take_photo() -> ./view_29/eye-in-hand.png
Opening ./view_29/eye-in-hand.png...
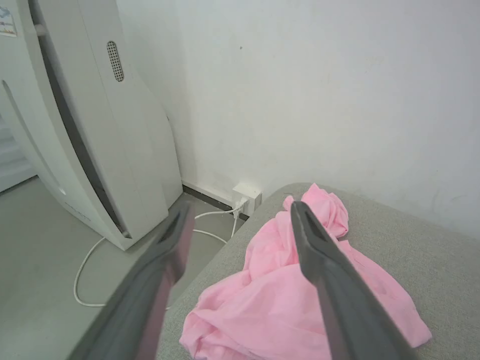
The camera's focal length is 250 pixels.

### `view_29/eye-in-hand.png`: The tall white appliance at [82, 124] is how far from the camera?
0.546 meters

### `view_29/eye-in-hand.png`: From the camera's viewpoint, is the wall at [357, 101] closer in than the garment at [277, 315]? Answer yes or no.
no

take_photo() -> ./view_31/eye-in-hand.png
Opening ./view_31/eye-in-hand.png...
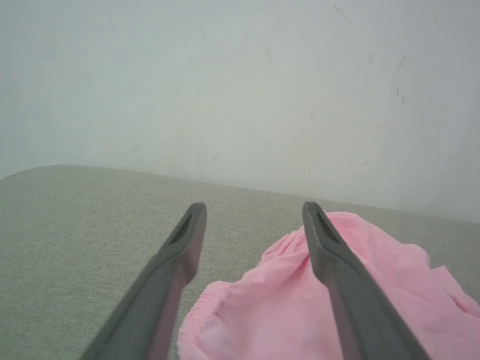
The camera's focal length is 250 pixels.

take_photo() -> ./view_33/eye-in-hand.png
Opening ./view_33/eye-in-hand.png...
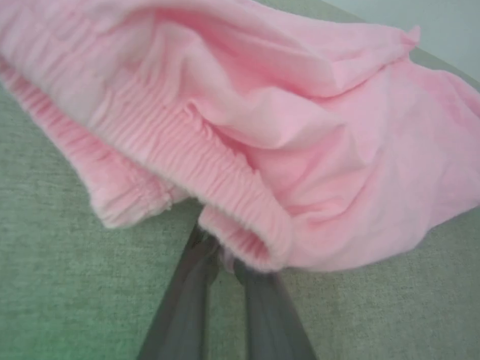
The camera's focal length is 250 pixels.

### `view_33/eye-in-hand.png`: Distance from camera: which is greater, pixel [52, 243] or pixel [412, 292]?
pixel [412, 292]

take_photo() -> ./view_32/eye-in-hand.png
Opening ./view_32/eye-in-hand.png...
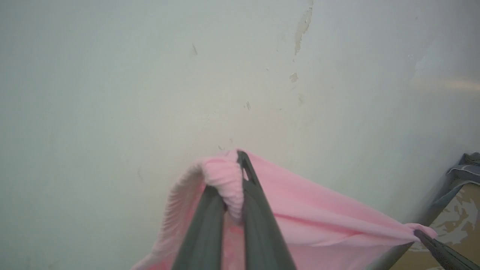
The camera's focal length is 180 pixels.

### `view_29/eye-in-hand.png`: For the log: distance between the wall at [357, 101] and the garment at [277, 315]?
0.449 meters

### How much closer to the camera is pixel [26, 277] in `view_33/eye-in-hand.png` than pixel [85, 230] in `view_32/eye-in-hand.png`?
0.229 meters

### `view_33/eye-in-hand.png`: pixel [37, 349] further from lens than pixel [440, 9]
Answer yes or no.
no

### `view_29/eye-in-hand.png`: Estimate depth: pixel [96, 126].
0.571 meters

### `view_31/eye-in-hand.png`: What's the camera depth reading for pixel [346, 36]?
0.439 meters

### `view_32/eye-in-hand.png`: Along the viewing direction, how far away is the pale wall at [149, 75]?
0.261 meters

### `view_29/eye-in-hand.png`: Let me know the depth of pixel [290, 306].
0.253 meters

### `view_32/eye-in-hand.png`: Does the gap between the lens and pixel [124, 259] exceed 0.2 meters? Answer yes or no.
yes

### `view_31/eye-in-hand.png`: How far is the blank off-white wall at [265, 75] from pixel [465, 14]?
0.398 meters

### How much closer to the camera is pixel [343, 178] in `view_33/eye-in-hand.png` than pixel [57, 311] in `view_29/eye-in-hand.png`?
0.577 meters

